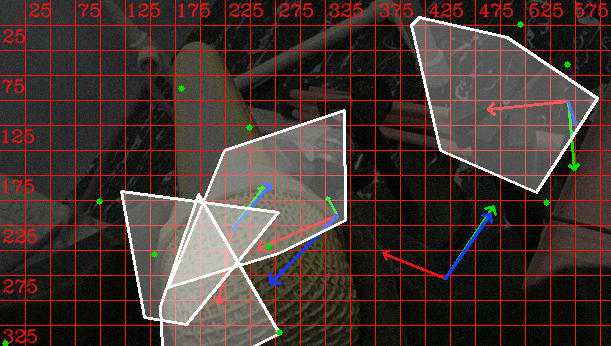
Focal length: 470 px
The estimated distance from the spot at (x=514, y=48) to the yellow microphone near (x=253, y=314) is 59.1 centimeters.
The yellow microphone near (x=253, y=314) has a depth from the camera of 9.5 centimeters.
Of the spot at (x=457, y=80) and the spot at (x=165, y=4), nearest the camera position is the spot at (x=457, y=80).
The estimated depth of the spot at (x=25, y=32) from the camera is 80.8 centimeters.
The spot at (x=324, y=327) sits 10.1 centimeters from the camera.
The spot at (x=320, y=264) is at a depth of 10.5 centimeters.
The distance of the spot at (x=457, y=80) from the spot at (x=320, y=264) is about 54.8 centimeters.
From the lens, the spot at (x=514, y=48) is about 58.9 centimeters away.
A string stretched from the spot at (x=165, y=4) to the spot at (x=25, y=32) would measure 31.1 centimeters.
